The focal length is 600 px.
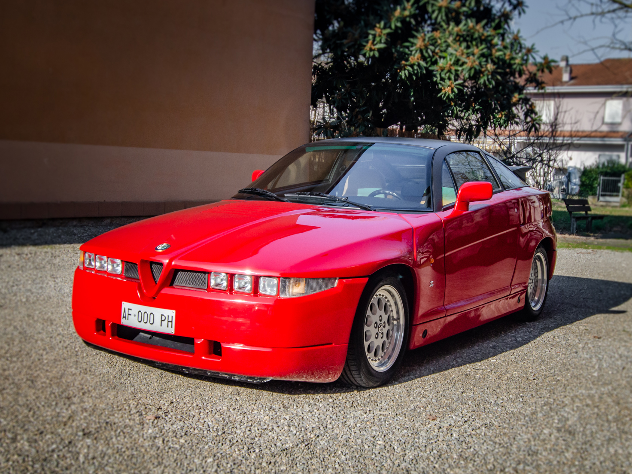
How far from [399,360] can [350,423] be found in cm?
75

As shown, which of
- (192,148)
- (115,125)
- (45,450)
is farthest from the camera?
(192,148)

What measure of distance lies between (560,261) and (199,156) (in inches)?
204

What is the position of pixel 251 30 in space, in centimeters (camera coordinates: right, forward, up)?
(-99, 919, 317)

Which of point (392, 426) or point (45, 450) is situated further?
point (392, 426)

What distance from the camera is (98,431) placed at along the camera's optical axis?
2.60m

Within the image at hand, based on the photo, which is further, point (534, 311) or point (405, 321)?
point (534, 311)

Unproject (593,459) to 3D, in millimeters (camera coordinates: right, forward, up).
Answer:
(1179, 2567, -945)

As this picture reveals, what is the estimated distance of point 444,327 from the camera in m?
3.88

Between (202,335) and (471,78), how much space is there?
8.83m

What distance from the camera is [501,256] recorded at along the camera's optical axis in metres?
4.51

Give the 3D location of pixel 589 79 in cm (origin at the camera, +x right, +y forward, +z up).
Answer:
(1729, 3810, 994)

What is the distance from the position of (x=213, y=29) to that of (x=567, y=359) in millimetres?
6769

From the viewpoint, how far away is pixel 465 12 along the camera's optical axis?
418 inches

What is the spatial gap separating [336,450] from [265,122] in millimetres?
7548

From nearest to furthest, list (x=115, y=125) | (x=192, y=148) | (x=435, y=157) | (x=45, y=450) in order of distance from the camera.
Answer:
1. (x=45, y=450)
2. (x=435, y=157)
3. (x=115, y=125)
4. (x=192, y=148)

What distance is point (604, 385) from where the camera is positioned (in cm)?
350

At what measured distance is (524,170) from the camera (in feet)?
20.8

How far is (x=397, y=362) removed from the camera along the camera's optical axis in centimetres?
352

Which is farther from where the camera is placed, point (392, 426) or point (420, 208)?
point (420, 208)

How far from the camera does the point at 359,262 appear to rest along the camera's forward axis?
3.13m

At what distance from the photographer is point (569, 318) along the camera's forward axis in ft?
17.5

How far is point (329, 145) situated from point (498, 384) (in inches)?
86.0
